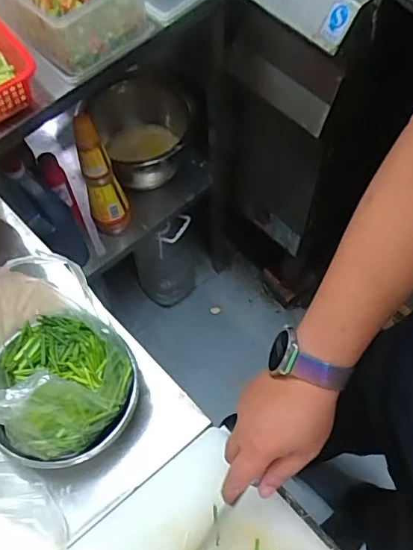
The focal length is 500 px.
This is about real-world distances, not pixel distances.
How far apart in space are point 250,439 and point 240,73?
2.494 ft

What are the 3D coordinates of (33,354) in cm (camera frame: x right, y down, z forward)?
(-19.3, 9.1, 54.1)

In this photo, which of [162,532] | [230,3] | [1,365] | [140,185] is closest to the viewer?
[162,532]

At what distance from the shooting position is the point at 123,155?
3.874 feet

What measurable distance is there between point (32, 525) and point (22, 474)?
0.058 m

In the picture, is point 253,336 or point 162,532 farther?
point 253,336

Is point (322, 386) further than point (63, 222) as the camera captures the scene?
No

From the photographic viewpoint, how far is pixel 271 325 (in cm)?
146.0

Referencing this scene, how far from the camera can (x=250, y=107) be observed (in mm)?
1076

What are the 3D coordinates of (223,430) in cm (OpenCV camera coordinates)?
(2.0, 18.3, 55.4)

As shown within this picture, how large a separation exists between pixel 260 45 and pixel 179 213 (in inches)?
16.89

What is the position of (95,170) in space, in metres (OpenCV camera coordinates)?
(-0.219, -0.189, 1.046)

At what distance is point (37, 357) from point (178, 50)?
0.842m

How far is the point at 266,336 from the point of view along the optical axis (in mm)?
1445

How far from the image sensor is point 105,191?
42.78 inches

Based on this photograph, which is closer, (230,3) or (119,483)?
(119,483)

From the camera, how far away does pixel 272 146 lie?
3.622 ft

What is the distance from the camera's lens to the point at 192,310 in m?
1.519

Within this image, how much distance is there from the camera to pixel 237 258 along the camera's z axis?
156.5 centimetres

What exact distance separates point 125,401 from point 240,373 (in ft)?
2.932

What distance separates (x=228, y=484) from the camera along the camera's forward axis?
0.438 metres

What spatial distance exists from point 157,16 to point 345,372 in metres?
0.693

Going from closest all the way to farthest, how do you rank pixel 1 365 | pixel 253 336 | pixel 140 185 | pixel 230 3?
pixel 1 365
pixel 230 3
pixel 140 185
pixel 253 336
